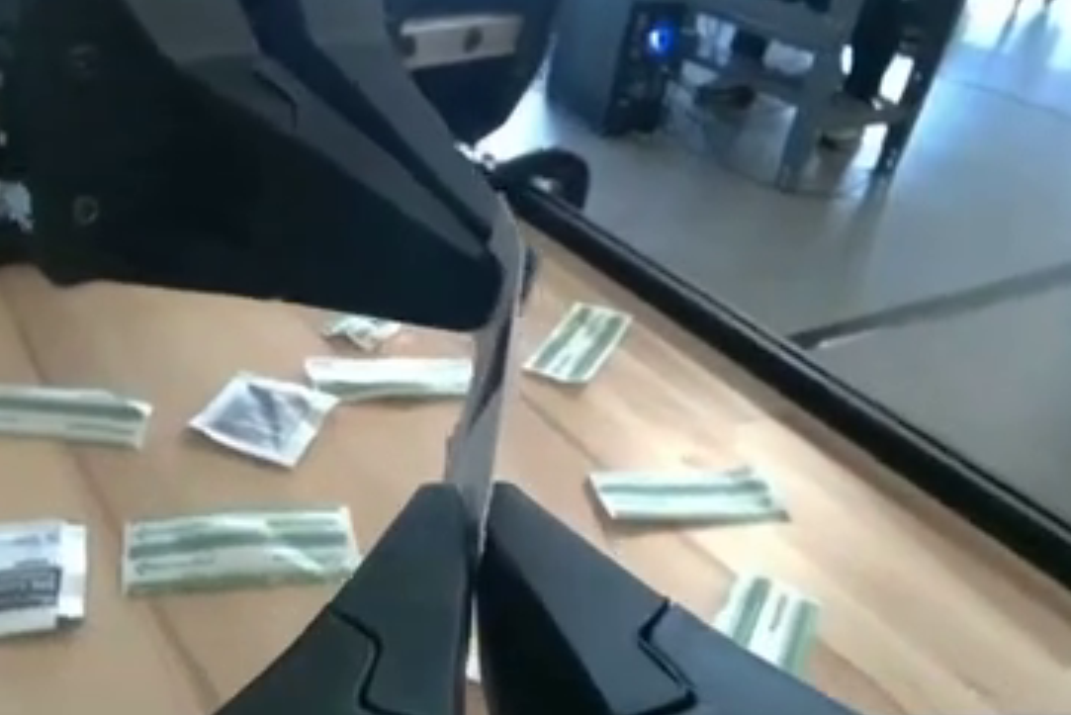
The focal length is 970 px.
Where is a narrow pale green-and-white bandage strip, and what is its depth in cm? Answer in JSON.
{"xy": [238, 550], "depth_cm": 37.4}
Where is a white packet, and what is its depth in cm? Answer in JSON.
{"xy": [16, 565], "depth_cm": 35.4}
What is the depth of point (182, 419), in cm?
44.1
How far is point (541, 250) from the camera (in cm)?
64.1
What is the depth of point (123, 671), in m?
0.320
